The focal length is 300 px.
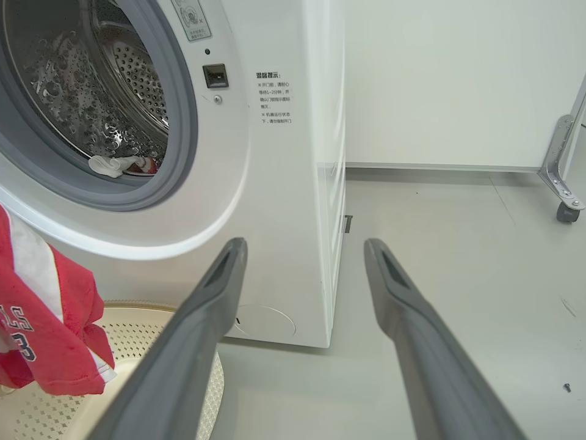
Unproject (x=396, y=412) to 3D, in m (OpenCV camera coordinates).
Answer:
(0.146, 0.272, 0.421)

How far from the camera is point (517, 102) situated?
27.05 inches

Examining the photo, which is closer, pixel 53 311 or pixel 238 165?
pixel 53 311

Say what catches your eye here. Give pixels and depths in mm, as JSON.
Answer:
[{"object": "castor", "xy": [565, 211], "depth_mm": 693}]

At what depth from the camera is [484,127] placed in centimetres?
74.4

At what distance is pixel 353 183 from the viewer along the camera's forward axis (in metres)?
0.918

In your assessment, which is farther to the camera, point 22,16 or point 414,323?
point 22,16

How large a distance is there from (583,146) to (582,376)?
0.938 meters

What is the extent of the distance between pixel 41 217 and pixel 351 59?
2.266 ft

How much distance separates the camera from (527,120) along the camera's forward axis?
70.7cm

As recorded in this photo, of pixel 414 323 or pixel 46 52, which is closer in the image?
pixel 414 323

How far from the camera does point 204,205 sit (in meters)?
0.354

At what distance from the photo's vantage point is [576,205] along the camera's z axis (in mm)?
682

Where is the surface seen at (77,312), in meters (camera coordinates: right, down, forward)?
(-0.190, 0.082, 0.262)

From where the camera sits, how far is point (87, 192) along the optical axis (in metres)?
0.385

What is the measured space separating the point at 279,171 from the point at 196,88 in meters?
0.106

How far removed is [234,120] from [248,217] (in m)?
0.105

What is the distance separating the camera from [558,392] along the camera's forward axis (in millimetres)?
424
